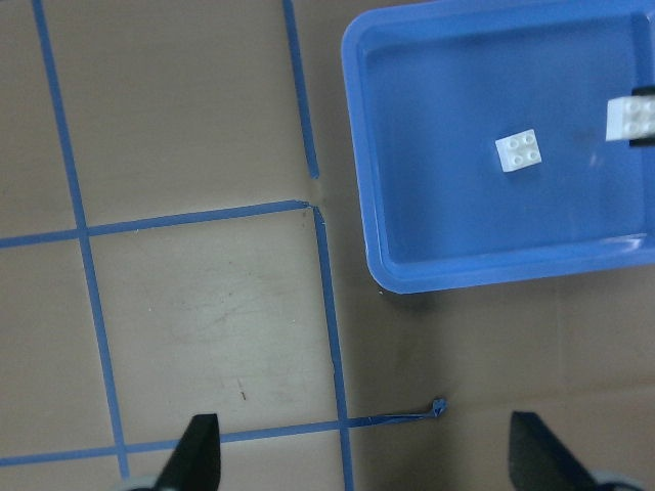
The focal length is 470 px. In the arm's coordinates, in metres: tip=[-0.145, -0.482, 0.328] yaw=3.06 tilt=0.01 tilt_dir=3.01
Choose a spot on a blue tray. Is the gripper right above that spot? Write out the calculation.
Blue tray: pixel (448, 77)
Spot straight below the gripper: (338, 267)
Error right in the image ~ 0.111 m
Error up in the image ~ 0.193 m
Image right, in the arm's axes = (cos(yaw), sin(yaw)) = (cos(3.06), sin(3.06)) = (-0.997, 0.082)
Image up, in the arm's axes = (-sin(yaw), cos(yaw)) = (-0.082, -0.997)
Move = error right * image right + error up * image up = 0.111 * (-0.997, 0.082) + 0.193 * (-0.082, -0.997) = (-0.126, -0.183) m
Goal = tip + move = (-0.145, -0.482) + (-0.126, -0.183) = (-0.271, -0.665) m
Distance to move = sqrt((-0.126)**2 + (-0.183)**2) = 0.222 m
Lined up (within 0.02 m)? 0.222 >= 0.02, so no
